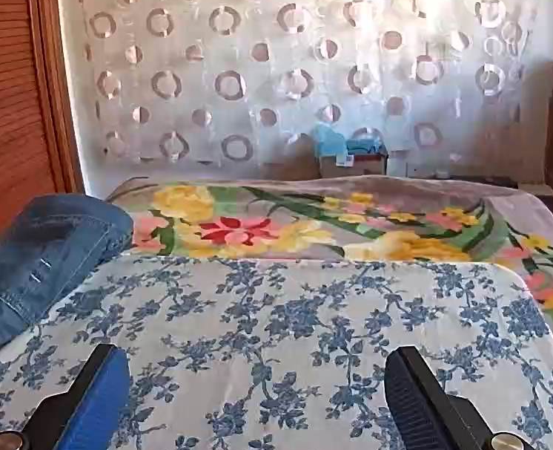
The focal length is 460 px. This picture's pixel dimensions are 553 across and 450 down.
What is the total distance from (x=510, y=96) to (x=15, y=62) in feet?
6.49

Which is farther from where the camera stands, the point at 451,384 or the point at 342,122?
the point at 342,122

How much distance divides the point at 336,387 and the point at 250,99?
1.89 meters

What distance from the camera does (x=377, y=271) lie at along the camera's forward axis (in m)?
0.48

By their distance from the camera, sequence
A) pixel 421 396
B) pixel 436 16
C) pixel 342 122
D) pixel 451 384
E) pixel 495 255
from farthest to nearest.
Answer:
1. pixel 342 122
2. pixel 436 16
3. pixel 495 255
4. pixel 451 384
5. pixel 421 396

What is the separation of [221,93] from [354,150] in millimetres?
672

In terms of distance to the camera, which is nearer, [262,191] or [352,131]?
[262,191]

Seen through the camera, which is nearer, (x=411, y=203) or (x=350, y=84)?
(x=411, y=203)

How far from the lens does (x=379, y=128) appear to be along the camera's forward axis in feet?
6.75

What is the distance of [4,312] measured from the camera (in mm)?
367

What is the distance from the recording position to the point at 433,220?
122.9 cm

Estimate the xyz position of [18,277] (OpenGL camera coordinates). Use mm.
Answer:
(-246, -49, -387)

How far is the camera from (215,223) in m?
1.27

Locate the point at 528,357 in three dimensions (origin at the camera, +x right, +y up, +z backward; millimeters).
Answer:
(216, -111, -338)

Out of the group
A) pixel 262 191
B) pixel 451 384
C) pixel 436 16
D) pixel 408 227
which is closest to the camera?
pixel 451 384

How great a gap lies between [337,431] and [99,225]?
329 mm

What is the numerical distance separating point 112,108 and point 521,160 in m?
2.04

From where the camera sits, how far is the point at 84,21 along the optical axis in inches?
78.16

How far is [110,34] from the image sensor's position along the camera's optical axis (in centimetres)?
200.5

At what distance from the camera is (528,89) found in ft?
6.06

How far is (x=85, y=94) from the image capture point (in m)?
2.15

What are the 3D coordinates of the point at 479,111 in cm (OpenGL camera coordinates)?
(93.3, 52.4, -191.9)

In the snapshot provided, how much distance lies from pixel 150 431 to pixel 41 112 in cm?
122.6
